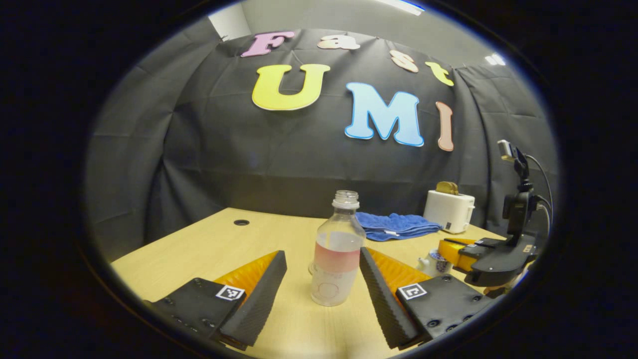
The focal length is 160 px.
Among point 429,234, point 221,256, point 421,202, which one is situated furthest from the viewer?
point 421,202

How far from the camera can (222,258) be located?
283 mm

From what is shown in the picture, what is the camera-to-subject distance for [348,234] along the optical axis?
0.17 metres

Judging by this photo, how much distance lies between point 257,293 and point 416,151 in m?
0.78

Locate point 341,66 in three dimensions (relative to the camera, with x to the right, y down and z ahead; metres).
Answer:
(0.109, -0.640, 0.578)

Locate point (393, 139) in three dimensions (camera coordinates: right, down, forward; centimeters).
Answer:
(32.1, -20.5, 61.7)

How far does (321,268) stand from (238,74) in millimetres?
965

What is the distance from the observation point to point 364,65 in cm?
58.2

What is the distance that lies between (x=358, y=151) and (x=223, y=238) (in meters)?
0.59

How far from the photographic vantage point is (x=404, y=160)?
624 millimetres

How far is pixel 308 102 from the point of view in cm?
58.6

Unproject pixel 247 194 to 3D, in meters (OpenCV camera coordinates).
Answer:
(-0.299, 0.063, 0.623)

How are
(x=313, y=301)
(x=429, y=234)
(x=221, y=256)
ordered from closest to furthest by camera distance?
(x=313, y=301)
(x=221, y=256)
(x=429, y=234)

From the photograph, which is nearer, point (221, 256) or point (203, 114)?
point (221, 256)

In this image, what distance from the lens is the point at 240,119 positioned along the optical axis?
23.30 inches

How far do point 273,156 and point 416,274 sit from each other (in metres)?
0.62

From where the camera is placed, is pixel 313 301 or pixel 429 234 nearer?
pixel 313 301

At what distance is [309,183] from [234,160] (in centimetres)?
34.0

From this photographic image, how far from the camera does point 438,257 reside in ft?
0.63

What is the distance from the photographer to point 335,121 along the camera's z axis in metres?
0.60

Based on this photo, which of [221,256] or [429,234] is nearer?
[221,256]

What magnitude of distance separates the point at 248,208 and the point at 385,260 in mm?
635

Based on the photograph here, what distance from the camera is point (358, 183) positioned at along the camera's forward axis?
62.5 centimetres
